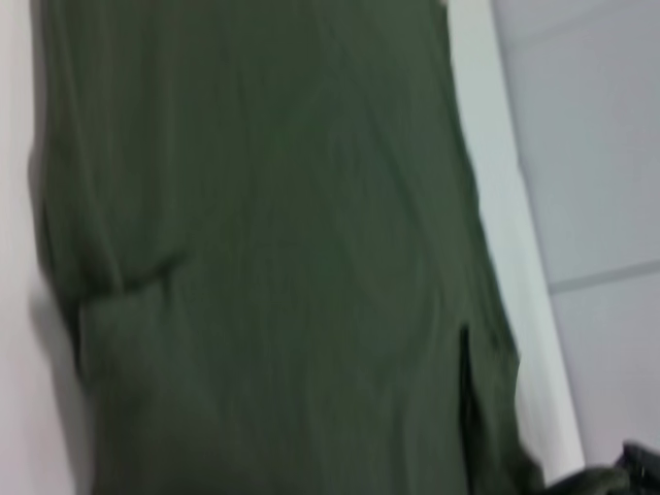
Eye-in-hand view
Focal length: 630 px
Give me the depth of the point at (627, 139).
90.5cm

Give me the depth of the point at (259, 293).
29.3cm

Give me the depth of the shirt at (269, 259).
30.5cm

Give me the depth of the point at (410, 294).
44.6cm

